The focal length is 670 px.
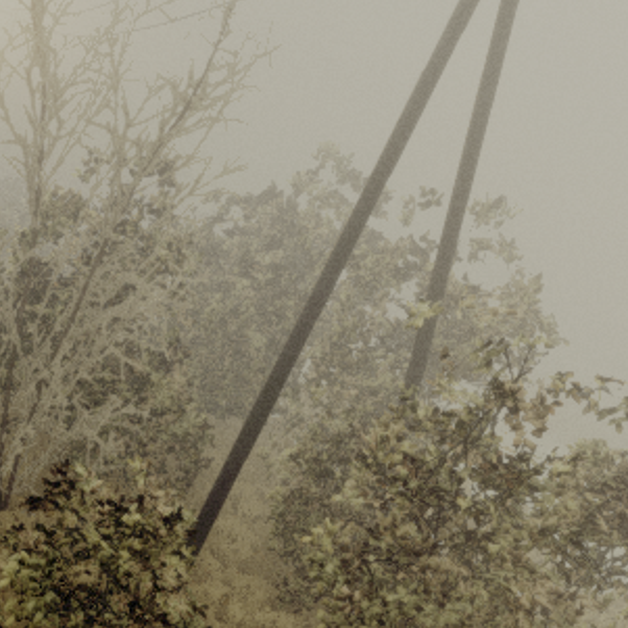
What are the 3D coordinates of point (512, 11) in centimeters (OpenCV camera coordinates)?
(234, -371, 973)

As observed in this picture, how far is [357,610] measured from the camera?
7003mm

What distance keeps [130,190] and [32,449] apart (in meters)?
6.23

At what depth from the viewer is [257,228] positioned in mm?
17049

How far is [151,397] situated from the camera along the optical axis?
11906 mm

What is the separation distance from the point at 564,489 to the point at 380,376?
628 centimetres

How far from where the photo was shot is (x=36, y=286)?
1195 cm

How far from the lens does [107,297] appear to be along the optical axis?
402 inches

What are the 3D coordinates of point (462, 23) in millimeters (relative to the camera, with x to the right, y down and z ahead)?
(1696, -3507, 9436)

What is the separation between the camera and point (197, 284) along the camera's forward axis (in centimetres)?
1696

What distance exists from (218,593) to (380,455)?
419 cm

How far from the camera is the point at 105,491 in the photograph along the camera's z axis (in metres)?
6.83

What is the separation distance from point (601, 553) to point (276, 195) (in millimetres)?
12577

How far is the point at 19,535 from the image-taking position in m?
7.15

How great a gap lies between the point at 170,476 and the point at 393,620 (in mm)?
7676

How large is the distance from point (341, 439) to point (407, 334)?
4856 mm

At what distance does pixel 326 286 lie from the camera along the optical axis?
9.56 metres
